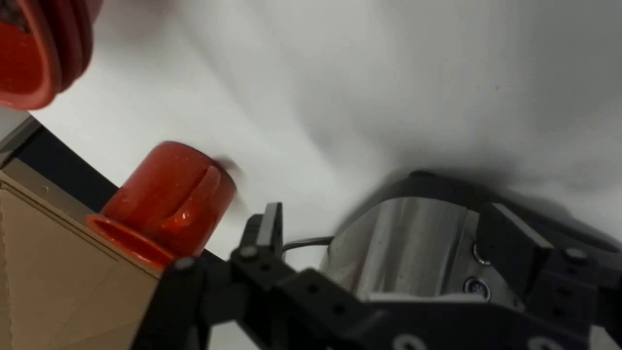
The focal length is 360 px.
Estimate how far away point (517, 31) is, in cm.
12.3
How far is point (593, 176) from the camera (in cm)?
15.5
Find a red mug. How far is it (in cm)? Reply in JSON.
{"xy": [158, 218], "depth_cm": 25.3}
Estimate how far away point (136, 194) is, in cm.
25.9
